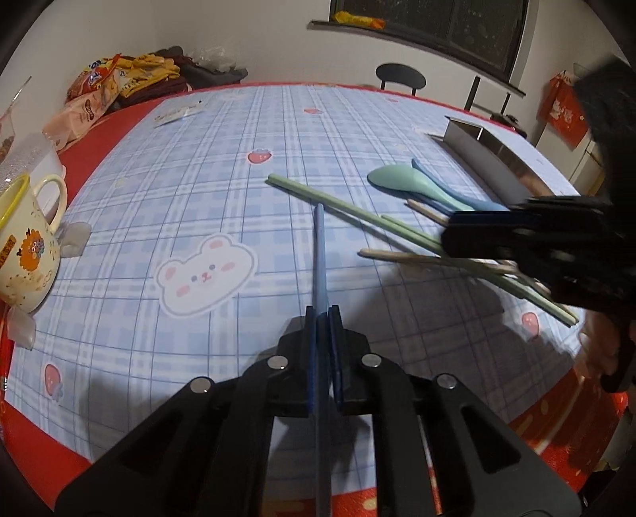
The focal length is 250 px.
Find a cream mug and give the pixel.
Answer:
(24, 255)

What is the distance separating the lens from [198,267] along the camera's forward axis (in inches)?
5.65

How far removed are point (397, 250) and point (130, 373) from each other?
0.191 metres

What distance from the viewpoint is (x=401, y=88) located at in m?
1.043

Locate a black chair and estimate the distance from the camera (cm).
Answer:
(400,76), 87.4 cm

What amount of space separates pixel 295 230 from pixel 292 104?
284mm

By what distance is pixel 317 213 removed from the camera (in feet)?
0.591

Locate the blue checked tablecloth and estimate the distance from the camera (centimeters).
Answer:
[199, 179], 20.0 centimeters

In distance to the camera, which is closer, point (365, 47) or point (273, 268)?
point (273, 268)

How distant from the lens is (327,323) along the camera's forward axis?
4.48 inches

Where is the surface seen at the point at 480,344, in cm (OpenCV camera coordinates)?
(10.5, 5.8, 12.6)

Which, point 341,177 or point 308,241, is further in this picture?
point 341,177

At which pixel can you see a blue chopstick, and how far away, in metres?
(319, 247), 0.160 metres

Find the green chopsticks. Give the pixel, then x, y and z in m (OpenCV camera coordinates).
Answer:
[358, 211], at (0.030, -0.032, 0.177)

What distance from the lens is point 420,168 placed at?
0.719 feet

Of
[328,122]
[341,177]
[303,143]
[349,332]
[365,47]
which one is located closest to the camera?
[349,332]

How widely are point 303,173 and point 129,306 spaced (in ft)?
0.586

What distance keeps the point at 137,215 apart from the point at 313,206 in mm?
153

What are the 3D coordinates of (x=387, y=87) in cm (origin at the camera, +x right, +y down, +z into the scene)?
(36.9, -89.4, 104.3)

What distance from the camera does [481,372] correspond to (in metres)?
0.114

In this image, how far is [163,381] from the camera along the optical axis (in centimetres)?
9.8

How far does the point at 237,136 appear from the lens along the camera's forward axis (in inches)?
10.12

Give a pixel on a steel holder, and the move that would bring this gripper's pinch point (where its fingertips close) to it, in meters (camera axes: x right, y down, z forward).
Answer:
(489, 159), offset (0.216, -0.155, 0.105)
